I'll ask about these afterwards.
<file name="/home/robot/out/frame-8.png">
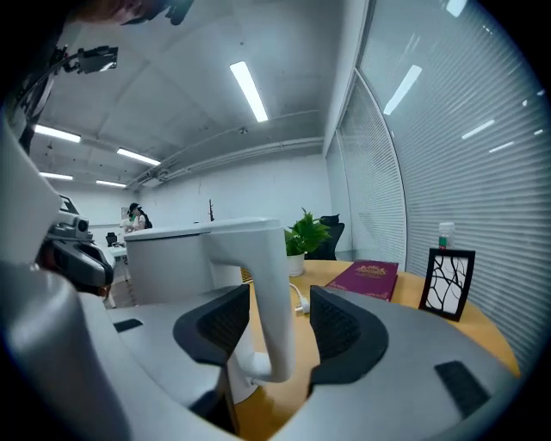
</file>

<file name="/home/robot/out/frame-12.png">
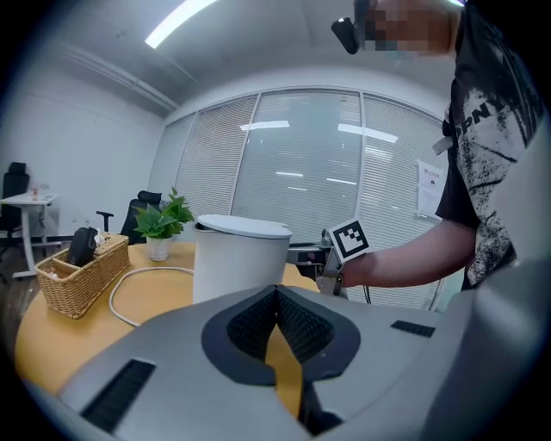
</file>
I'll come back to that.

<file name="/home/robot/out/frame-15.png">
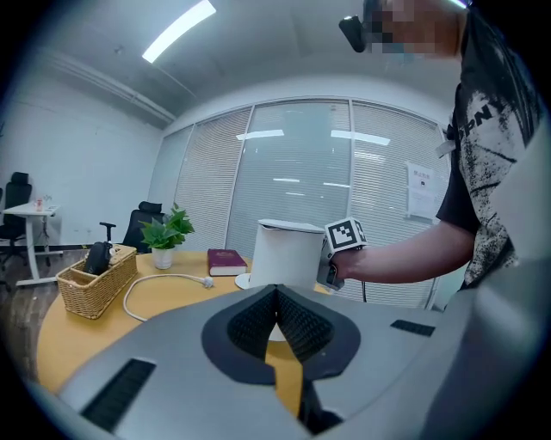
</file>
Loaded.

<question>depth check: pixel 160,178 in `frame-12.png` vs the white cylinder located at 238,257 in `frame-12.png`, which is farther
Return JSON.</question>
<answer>{"estimate": "pixel 160,178 in `frame-12.png`"}</answer>
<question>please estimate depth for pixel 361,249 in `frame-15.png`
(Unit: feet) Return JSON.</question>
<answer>{"estimate_ft": 0.8}</answer>
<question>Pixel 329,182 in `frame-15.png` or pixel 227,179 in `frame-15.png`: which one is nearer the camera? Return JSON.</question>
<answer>{"estimate": "pixel 329,182 in `frame-15.png`"}</answer>
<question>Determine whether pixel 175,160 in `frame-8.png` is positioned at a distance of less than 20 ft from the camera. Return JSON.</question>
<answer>{"estimate": true}</answer>
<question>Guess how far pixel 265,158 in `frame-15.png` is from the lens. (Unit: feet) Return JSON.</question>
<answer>{"estimate_ft": 4.0}</answer>
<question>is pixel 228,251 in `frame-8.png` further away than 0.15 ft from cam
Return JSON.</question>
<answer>{"estimate": true}</answer>
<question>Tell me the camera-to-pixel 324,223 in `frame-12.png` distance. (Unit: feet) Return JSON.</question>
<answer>{"estimate_ft": 3.3}</answer>
